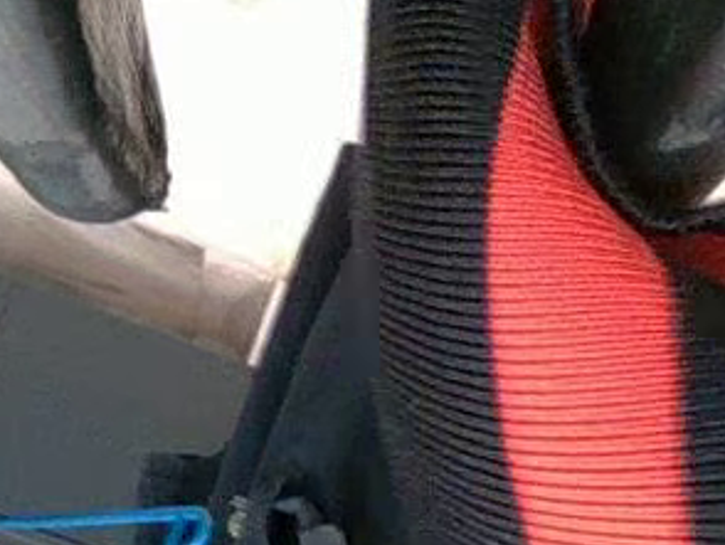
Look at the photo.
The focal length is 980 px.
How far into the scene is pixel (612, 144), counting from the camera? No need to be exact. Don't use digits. Nine centimetres.
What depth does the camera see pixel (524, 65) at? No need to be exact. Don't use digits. Eight centimetres.
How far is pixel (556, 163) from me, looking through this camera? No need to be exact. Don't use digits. Eight centimetres.
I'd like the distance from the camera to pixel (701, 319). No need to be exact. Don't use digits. Seven centimetres.
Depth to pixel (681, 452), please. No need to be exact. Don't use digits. Seven centimetres.
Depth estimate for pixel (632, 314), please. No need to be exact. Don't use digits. Seven centimetres.
